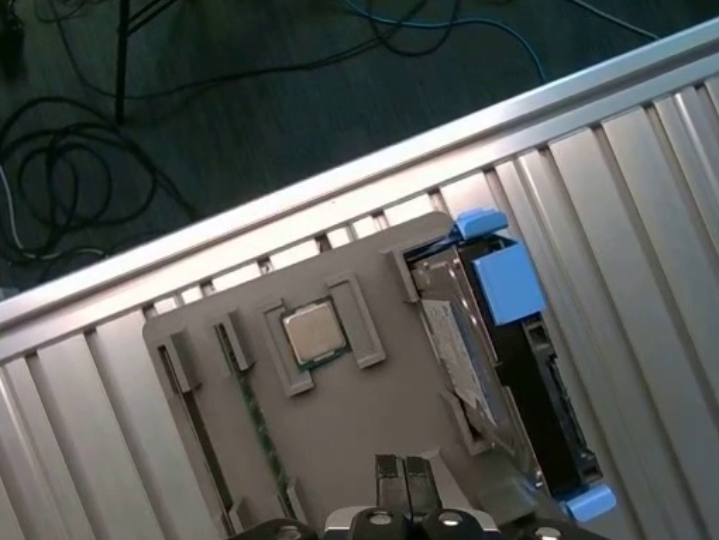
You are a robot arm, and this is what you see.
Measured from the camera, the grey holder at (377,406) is 13.8 inches away.
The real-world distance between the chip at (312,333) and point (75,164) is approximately 42.4 inches.
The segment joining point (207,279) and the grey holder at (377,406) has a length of 5.3 inches.
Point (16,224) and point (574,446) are 51.3 inches apart.
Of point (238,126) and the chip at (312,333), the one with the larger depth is point (238,126).
